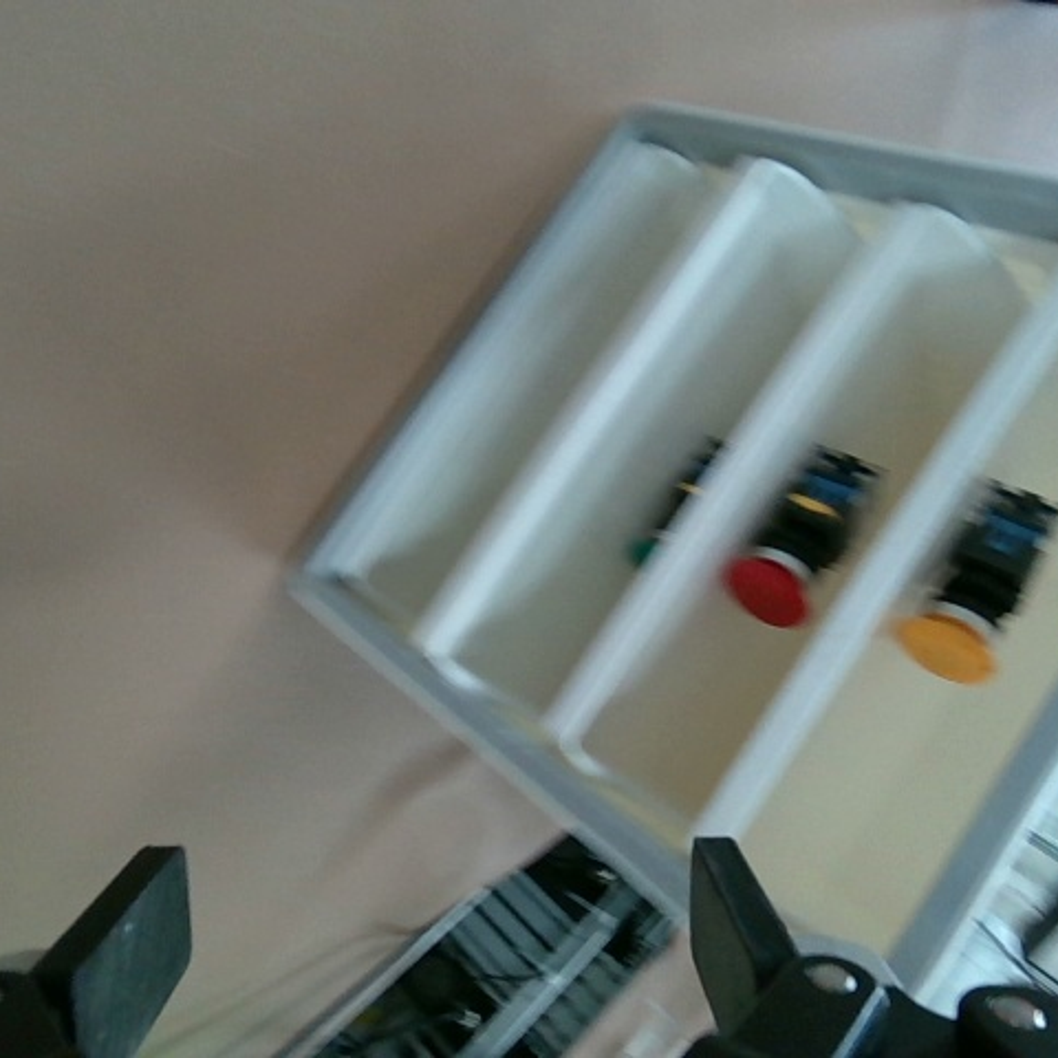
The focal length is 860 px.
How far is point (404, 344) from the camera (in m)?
0.388
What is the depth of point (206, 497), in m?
0.352
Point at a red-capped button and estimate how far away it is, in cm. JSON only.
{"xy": [787, 552], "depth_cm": 34.6}
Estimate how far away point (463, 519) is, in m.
0.412
